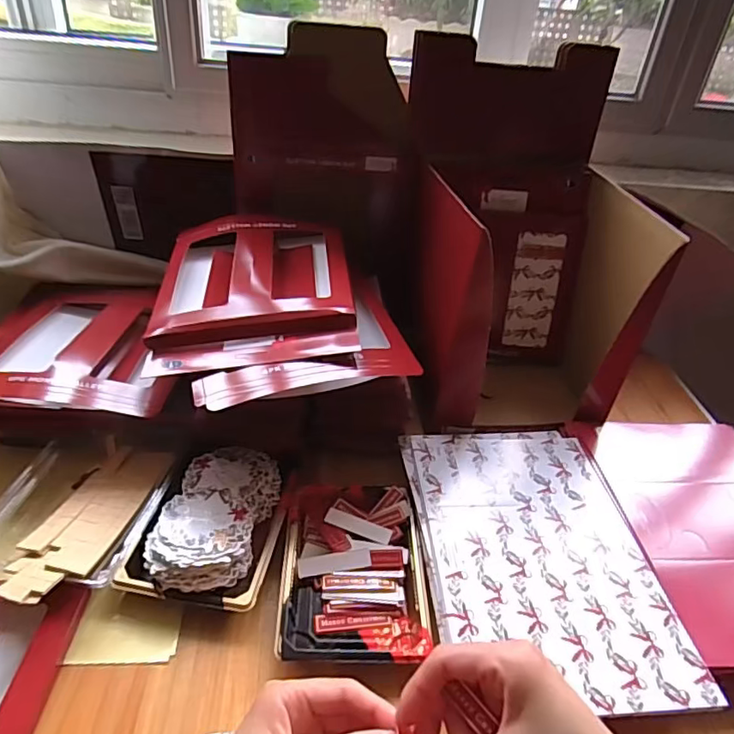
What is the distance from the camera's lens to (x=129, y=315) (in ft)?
2.141

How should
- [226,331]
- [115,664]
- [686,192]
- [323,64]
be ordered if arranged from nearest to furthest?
[115,664], [226,331], [323,64], [686,192]

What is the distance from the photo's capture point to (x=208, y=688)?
38.7cm

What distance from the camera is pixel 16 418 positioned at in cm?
51.9

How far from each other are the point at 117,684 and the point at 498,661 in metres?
0.267

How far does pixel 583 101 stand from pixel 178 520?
2.058 ft

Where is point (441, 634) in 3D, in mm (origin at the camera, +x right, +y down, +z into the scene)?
(55, 196, 408)

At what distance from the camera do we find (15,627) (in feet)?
1.338

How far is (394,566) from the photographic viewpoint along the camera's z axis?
18.03 inches

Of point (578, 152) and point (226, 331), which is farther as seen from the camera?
point (578, 152)

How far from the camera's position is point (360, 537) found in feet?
1.572

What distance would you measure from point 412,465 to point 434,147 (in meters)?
0.378

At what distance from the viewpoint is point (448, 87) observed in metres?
0.627

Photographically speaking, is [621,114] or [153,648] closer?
[153,648]

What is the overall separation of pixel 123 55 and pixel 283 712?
2.444 feet

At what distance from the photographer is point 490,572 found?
441 millimetres

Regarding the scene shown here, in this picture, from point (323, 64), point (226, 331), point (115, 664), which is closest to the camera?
point (115, 664)

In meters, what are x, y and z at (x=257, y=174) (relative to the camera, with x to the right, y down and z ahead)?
(-0.131, -0.231, 0.667)

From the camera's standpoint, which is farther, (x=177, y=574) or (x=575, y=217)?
(x=575, y=217)

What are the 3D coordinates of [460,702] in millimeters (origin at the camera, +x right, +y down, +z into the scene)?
(53, 191, 316)

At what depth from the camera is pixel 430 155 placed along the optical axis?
66.3 centimetres

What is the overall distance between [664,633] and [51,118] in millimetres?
863

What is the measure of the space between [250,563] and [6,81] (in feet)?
2.142
